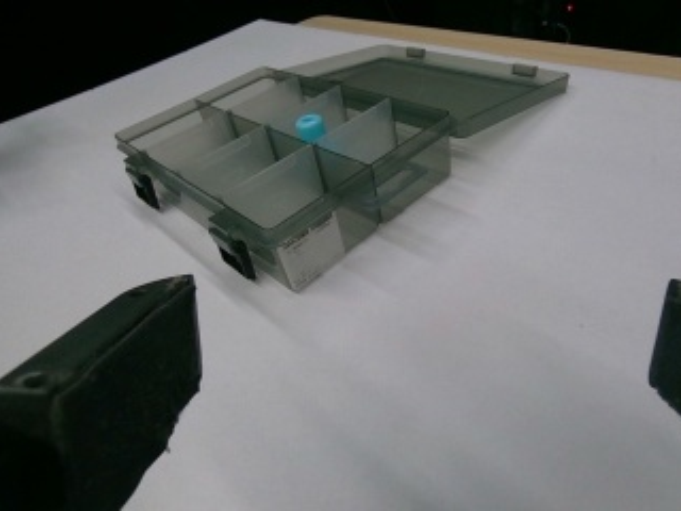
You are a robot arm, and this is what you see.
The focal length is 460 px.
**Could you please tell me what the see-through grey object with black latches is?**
It is a plastic compartment box with its lid open.

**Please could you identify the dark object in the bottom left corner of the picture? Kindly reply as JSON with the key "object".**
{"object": "gripper finger"}

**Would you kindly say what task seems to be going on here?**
A gripper seems to be either placing a small item into a divided container or getting ready to pick it out.

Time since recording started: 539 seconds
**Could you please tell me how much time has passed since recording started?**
539 seconds

**Is it the point at <226, 54> or the point at <69, 320> that's closer to the camera? Return JSON.**
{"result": "point at <69, 320>"}

